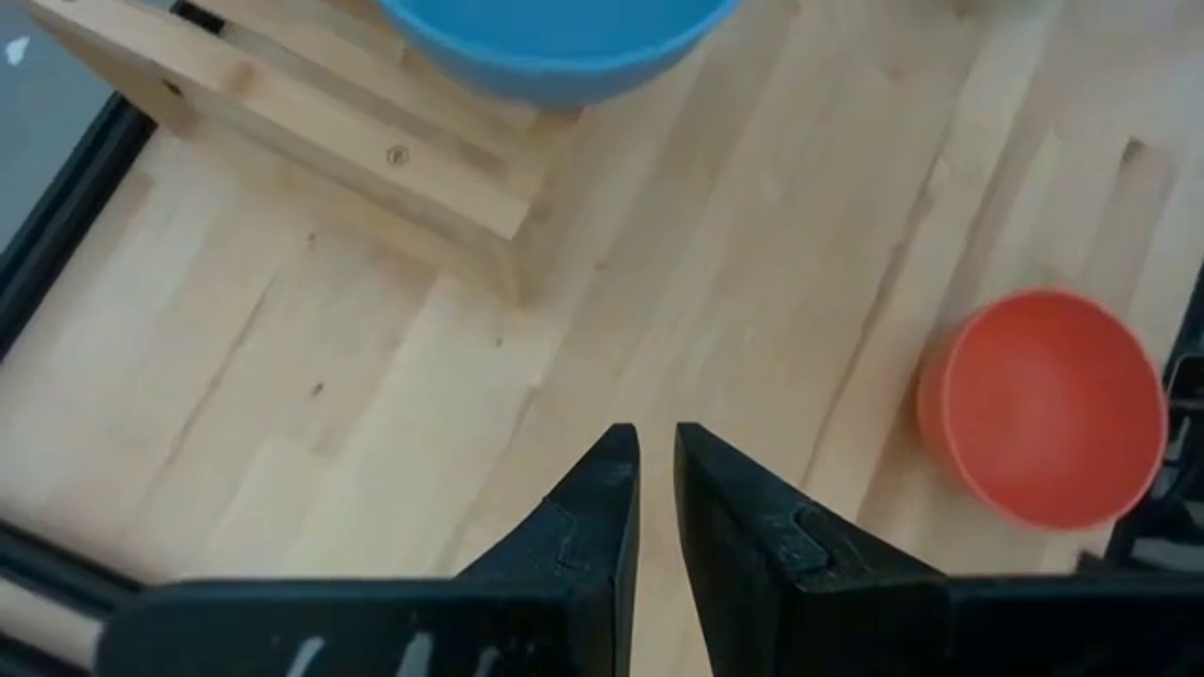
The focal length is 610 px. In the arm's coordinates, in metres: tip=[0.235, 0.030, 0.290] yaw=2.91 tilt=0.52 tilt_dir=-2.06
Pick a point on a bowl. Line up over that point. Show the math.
Bowl: pixel (1043, 405)
Spot straight below the gripper: (560, 440)
Error right in the picture ~ 0.339 m
Error up in the picture ~ 0.021 m
Picture right, in the arm's axes = (cos(yaw), sin(yaw)) = (cos(2.91), sin(2.91)) = (-0.973, 0.230)
Picture up, in the arm's axes = (-sin(yaw), cos(yaw)) = (-0.230, -0.973)
Move = error right * picture right + error up * picture up = 0.339 * (-0.973, 0.230) + 0.021 * (-0.230, -0.973) = (-0.335, 0.058) m
Goal = tip + move = (0.235, 0.030) + (-0.335, 0.058) = (-0.100, 0.088) m
Distance to move = sqrt((-0.335)**2 + 0.058**2) = 0.340 m
Lined up before the move (within 0.02 m)? 0.340 >= 0.02, so no
